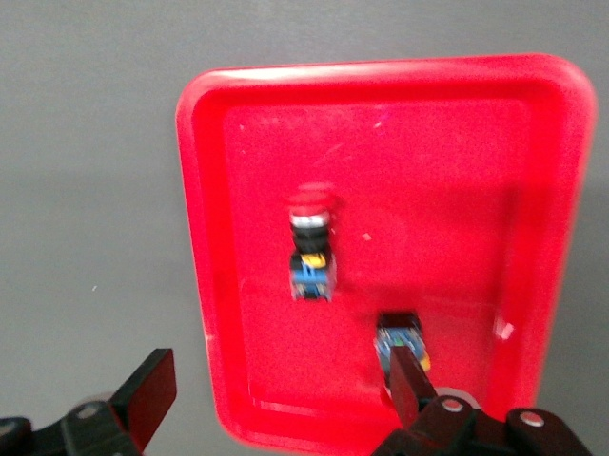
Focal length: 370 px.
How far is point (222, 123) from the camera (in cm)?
28.0
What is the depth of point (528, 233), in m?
0.254
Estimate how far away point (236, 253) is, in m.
0.317
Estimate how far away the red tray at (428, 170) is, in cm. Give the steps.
True size ≈ 26.5 cm
Opposite edges: (195, 267), (566, 249)
Size in the image = √((566 - 195)² + (267 - 249)²) = 371 px
Distance = focal length · true size / size in the image = 370 · 26.5 / 371 = 26.4 cm
